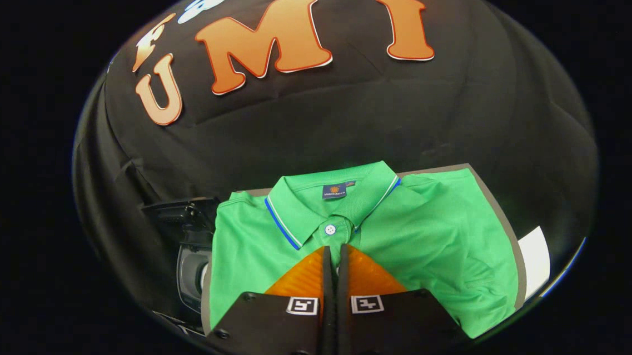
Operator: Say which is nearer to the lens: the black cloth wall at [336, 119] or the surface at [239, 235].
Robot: The surface at [239, 235]
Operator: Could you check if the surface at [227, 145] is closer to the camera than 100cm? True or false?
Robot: True
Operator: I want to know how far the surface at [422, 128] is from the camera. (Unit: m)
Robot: 0.553m
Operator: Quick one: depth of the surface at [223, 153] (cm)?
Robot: 64.7cm
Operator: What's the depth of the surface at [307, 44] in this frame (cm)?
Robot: 37.1cm
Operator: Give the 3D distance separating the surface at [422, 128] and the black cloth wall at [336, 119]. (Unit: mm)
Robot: 328mm
